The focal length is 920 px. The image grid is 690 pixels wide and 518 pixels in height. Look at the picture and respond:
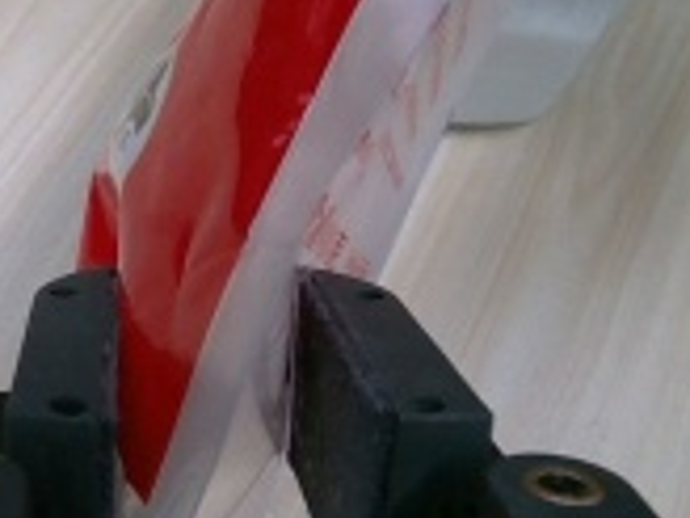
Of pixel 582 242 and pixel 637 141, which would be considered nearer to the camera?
pixel 582 242

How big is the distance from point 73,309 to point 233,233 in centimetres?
2.1

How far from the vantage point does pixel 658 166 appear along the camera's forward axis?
329 millimetres

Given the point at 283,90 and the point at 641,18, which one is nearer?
the point at 283,90

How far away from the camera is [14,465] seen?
0.07 metres

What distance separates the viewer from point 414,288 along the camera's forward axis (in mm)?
279

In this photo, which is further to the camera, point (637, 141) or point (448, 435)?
point (637, 141)

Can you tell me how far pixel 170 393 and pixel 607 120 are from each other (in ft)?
0.86

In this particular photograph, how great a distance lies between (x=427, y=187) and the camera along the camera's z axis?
30.0 cm

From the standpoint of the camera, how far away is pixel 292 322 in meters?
0.11

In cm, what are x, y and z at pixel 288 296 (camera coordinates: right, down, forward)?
(-0.7, 0.4, 10.8)

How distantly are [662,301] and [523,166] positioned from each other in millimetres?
59

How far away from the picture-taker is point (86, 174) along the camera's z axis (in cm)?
26.8

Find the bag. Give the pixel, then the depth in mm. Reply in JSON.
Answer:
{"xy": [271, 120], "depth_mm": 103}

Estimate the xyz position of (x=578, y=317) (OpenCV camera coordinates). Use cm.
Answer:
(6.7, 1.8, 28.9)

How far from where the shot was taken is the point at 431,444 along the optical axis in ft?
0.27

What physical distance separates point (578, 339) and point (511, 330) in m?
0.02

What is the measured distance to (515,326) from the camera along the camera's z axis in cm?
28.2
